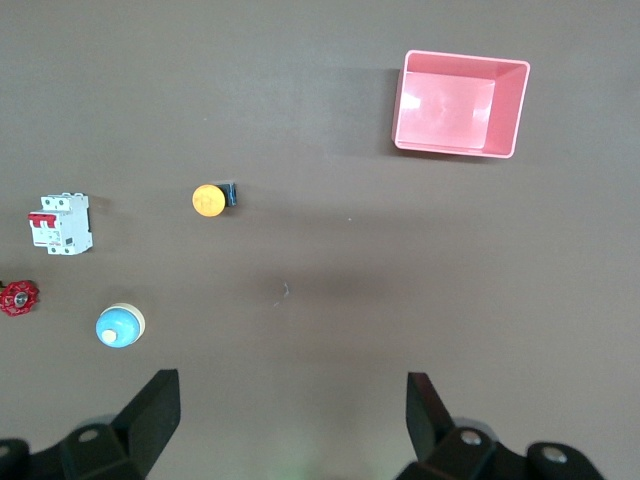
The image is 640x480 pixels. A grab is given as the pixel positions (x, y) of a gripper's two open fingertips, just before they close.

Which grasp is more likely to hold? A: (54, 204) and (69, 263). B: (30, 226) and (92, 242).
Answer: B

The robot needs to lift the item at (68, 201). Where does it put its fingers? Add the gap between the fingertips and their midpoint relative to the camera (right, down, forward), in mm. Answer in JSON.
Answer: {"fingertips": [[53, 191], [69, 257]], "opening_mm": 89, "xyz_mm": [-344, -22, 506]}

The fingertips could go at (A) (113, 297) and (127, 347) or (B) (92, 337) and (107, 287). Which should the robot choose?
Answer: A

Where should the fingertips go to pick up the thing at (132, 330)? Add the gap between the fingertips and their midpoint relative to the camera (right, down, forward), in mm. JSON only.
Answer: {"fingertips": [[102, 303], [144, 341]], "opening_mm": 82, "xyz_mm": [-297, 122, 574]}

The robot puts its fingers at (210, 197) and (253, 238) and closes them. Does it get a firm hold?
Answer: No

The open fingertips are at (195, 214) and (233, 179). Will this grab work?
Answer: Yes

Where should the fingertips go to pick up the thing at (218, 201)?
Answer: [[203, 176], [226, 218]]

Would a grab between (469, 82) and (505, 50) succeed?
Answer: Yes

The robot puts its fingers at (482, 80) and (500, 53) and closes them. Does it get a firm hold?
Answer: Yes

